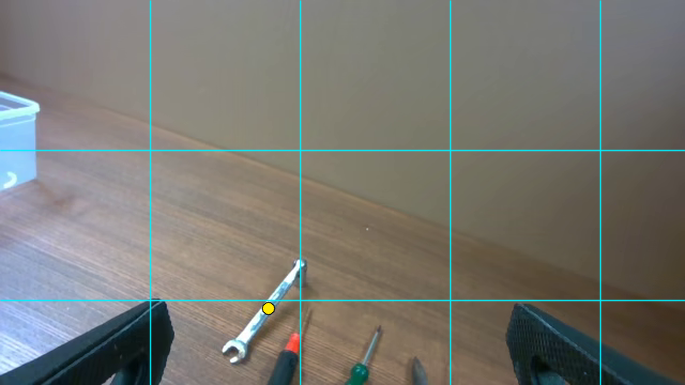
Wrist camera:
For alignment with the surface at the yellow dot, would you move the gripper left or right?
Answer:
Left
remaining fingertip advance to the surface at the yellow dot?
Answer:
0.179 metres
